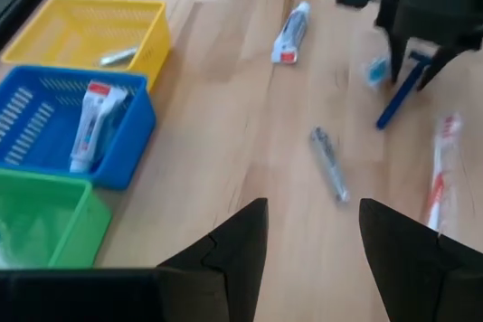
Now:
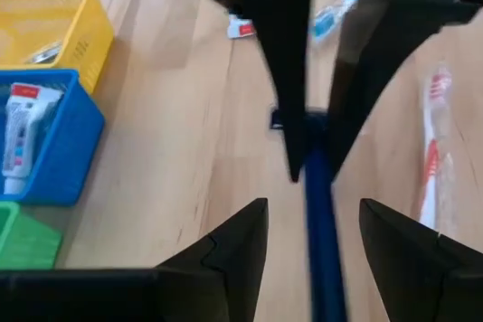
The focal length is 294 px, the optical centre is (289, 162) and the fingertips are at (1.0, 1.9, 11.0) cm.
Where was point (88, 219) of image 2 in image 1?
[134, 203]
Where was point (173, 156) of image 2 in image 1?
[213, 158]
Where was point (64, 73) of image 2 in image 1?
[136, 78]
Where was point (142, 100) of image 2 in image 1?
[190, 107]
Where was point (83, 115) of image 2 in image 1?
[143, 114]
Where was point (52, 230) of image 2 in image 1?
[106, 209]
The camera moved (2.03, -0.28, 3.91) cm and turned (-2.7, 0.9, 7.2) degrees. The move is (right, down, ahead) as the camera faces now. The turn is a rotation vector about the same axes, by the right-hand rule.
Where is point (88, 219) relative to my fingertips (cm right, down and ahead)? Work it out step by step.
In image 1: (134, 203)
Lens distortion: small
Without the rotation = (134, 203) rotated by (2.7, -0.9, -7.2) degrees = (135, 209)
Parallax in x = 135 − 88 = 47 px
Pixels from centre = 135 − 289 = -154 px
Depth = (focal length × move right − pixels from centre × move ahead) / parallax = (294 × 2.03 − (-154) × 3.91) / 47 = (596.82 − (-602.14)) / 47 = 1198.96 / 47 = 25.5 cm
Right of the camera ≈ -17.7 cm
Down from the camera ≈ 5.0 cm
Offset = (right, down, depth) − fingertips = (-17.7, 5.0, 25.5) − (1.0, 1.9, 11.0) = (-18.7, 3.1, 14.5) cm
Is that point where the fingertips would close? no
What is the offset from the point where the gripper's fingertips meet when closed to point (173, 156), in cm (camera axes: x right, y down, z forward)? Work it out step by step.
In image 1: (213, 158)
Lens distortion: small
Without the rotation = (213, 158) rotated by (2.7, -0.9, -7.2) degrees = (207, 154)
Parallax in x = 207 − 173 = 34 px
Pixels from centre = 207 − 289 = -82 px
Depth = (focal length × move right − pixels from centre × move ahead) / parallax = (294 × 2.03 − (-82) × 3.91) / 34 = (596.82 − (-320.62)) / 34 = 917.44 / 34 = 27.0 cm
Right of the camera = (x − centre x) × depth / focal length = (173 − 289) × 27.0 / 294 = -10.7 cm
Down from the camera = (y − centre y) × depth / focal length = (156 − 162) × 27.0 / 294 = -0.6 cm
Offset = (right, down, depth) − fingertips = (-10.7, -0.6, 27.0) − (1.0, 1.9, 11.0) = (-11.7, -2.5, 16.0) cm
Is that point where the fingertips would close? no
